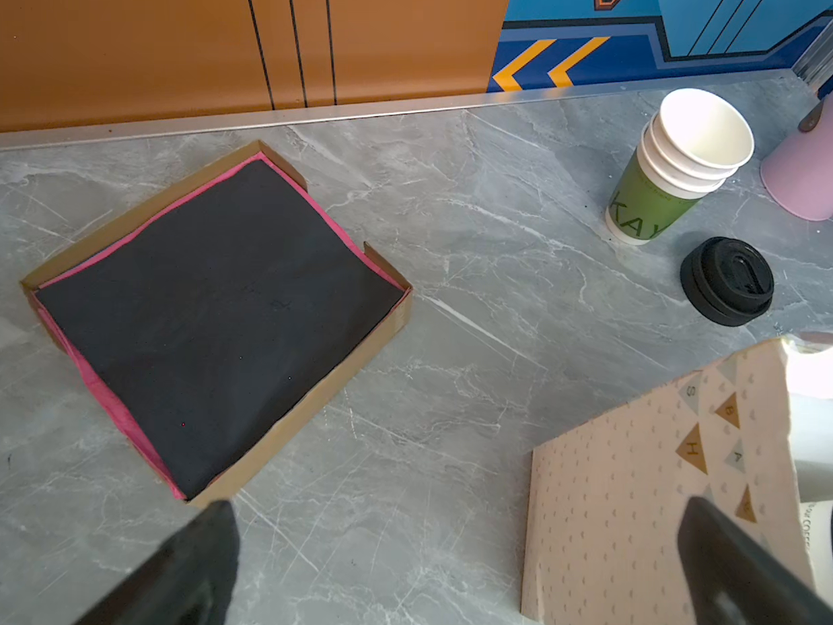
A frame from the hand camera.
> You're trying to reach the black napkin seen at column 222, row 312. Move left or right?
Left.
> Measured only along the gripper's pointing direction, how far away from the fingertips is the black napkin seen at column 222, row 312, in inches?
9.4 in.
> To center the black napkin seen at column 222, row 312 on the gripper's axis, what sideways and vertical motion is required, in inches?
7.4 in to the left, 4.0 in down.
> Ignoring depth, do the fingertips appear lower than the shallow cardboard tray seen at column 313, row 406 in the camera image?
Yes.
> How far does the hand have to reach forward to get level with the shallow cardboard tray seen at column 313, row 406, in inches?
8.0 in.
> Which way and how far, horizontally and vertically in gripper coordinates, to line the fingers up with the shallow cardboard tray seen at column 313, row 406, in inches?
4.5 in to the left, 6.2 in down.
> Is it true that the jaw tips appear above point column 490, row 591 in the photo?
Yes.
